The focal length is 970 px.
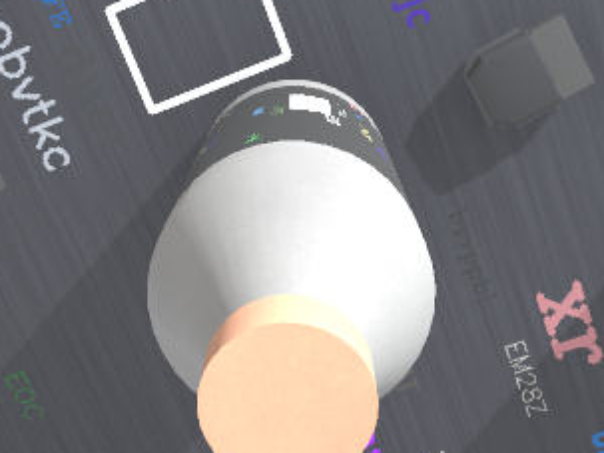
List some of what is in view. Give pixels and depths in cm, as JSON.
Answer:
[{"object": "bottle", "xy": [292, 258], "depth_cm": 17.8}, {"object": "plug", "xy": [527, 72], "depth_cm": 29.6}]

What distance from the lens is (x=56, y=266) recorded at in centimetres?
32.9

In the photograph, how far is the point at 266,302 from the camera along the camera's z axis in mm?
164

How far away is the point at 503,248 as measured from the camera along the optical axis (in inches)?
12.90

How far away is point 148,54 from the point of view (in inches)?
12.18

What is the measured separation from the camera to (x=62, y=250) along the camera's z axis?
0.33m

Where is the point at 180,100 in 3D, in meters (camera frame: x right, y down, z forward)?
(-0.039, -0.041, 0.313)

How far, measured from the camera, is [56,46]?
308 mm

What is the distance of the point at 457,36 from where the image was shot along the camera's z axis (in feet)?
1.01

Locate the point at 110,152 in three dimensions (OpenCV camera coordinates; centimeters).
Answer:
(-6.3, -2.4, 31.8)

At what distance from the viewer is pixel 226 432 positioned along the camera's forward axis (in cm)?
16.0
